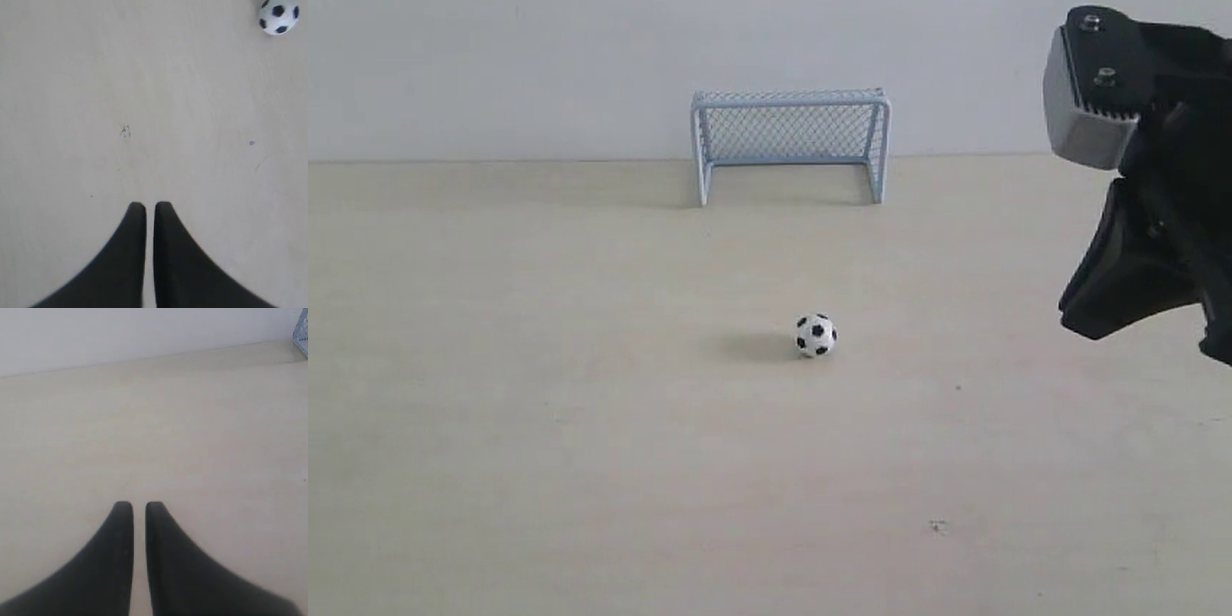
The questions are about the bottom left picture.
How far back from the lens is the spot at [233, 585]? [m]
0.066 m

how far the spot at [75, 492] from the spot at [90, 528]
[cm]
6.2 cm

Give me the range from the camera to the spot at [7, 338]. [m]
0.640 m

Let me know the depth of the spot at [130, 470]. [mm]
408 mm

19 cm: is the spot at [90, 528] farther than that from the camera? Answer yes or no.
Yes

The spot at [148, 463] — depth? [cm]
41.2 cm

